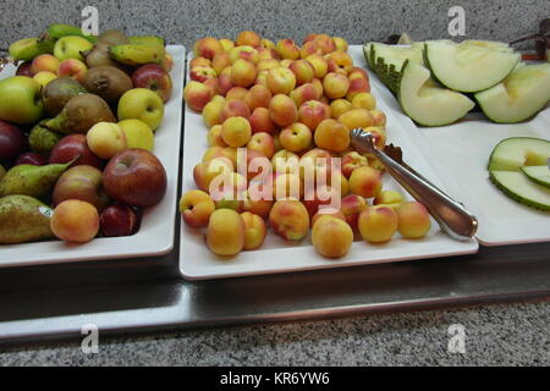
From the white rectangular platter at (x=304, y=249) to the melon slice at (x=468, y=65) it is 45.2cm.
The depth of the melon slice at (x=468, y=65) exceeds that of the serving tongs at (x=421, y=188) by 20.2cm.
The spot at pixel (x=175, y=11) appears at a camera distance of 101.4cm.
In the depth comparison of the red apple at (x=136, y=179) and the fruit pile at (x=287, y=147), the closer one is the red apple.
